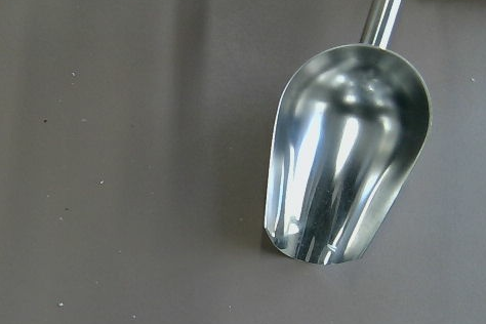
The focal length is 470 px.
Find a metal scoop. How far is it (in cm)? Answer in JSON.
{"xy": [347, 152], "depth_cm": 32.3}
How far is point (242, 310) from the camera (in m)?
0.338
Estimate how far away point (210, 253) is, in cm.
34.6
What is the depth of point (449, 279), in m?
0.328
